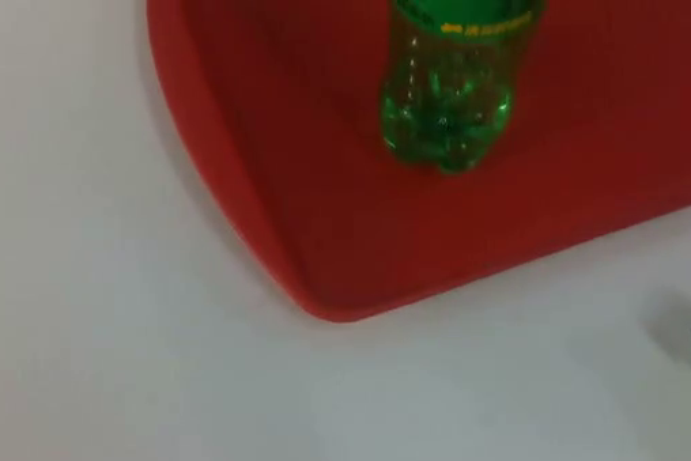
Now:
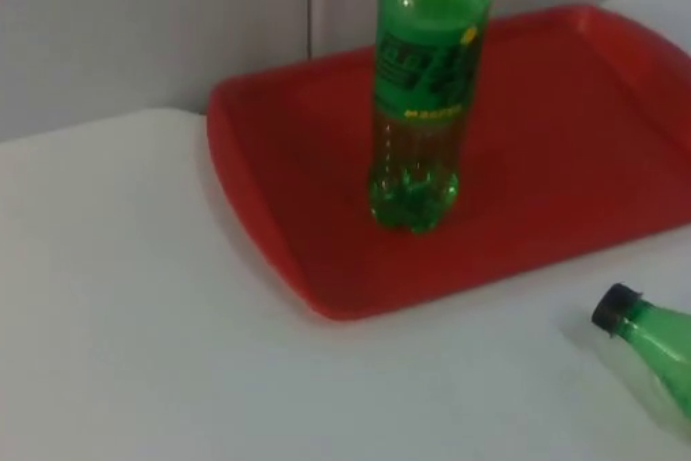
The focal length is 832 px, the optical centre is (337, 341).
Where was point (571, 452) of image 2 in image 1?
out of view
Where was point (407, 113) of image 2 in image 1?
[445, 27]
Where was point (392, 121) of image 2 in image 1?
[421, 33]
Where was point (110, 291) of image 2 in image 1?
[24, 270]
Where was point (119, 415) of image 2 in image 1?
out of view
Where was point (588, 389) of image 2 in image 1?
[681, 422]
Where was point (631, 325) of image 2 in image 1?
out of view
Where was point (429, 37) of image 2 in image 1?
out of view
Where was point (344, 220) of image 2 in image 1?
[349, 154]
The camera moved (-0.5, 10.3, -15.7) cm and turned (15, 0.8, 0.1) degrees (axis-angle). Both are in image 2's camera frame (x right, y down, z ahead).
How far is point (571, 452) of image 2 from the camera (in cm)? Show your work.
Match in image 1: out of view, so can't triangulate
Depth ≈ 48.5 cm
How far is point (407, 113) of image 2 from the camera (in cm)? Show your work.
Match in image 1: (445, 27)
Lens distortion: small
With the camera's turn undone = (445, 27) rotated by (-15, -0.8, -0.1) degrees = (427, 258)
Shift in y = 258 − 113 = 145 px
Pixels from centre = 258 − 341 = -83 px
Depth = (focal length × move down − pixels from centre × move ahead) / shift = (832 × 10.3 − (-83) × (-15.7)) / 145 = (8569.6 − 1303.1) / 145 = 7266.5 / 145 = 50.1 cm
